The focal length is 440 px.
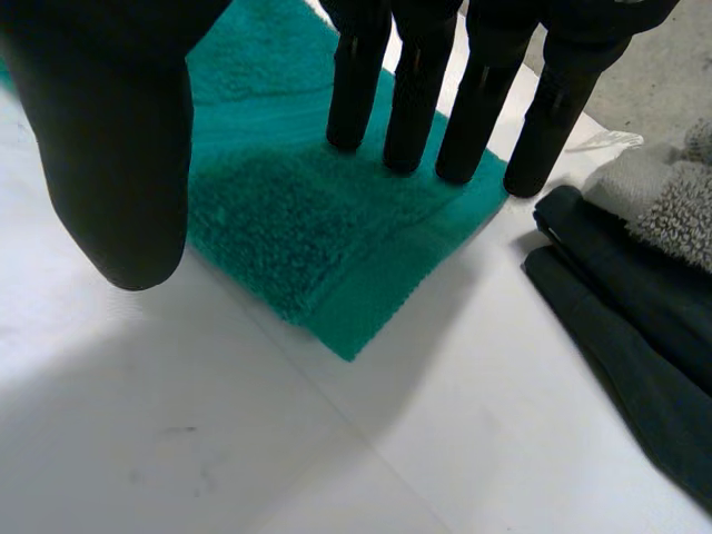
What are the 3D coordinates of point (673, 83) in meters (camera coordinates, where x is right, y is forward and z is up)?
(0.350, 0.472, 0.195)

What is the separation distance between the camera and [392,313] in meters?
0.148

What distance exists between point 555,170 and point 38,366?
0.327 meters

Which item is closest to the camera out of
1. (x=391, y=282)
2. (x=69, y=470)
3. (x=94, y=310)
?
(x=69, y=470)

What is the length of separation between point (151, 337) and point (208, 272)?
0.026m

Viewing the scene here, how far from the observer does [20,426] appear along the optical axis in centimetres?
8.6

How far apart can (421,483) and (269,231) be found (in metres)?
0.088

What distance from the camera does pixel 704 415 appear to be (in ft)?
0.523

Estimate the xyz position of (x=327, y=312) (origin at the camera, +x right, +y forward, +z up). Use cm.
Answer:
(-0.8, 13.7, -1.5)

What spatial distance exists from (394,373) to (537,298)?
9.7 centimetres

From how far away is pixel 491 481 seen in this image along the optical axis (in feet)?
0.422

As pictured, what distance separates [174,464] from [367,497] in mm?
48

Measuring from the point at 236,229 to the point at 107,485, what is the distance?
0.077m

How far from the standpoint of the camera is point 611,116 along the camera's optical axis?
1.693 ft

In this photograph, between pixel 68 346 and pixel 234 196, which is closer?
pixel 68 346

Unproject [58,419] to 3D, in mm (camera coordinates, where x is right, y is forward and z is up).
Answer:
(-61, 90, -32)

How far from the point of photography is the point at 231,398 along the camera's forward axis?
109 millimetres

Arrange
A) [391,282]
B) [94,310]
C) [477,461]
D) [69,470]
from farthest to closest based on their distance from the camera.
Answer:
[391,282] > [477,461] > [94,310] > [69,470]

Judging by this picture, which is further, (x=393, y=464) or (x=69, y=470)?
(x=393, y=464)

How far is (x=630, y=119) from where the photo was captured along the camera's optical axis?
19.94 inches

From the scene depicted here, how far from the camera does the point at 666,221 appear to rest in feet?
0.521

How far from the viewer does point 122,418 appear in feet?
0.312

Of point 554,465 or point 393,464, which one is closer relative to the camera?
point 393,464
